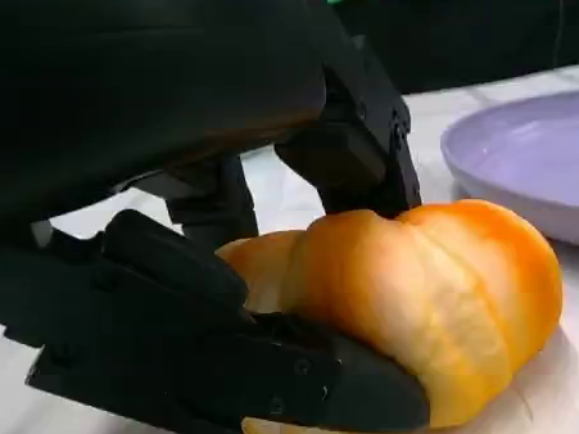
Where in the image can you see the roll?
(410,310)

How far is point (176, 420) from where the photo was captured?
8.7cm

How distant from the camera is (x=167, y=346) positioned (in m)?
0.086

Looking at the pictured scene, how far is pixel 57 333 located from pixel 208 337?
0.93 inches

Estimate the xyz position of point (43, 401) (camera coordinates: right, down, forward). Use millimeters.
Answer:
(-79, 60, 165)

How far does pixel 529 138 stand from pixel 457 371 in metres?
0.227

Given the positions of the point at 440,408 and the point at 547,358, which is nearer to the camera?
the point at 440,408

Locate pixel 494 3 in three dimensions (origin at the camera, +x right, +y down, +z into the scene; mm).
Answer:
(333, -348, 814)

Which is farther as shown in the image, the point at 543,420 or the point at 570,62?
the point at 570,62

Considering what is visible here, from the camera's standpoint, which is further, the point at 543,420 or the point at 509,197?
the point at 509,197

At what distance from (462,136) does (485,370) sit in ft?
0.628

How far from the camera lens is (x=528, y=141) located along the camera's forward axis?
0.943 feet

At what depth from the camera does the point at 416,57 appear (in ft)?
2.965

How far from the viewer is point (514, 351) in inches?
4.49

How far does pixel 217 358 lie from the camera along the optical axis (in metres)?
0.088

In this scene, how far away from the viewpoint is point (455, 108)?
1.428 ft

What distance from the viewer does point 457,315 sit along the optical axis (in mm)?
108

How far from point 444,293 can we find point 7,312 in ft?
0.271
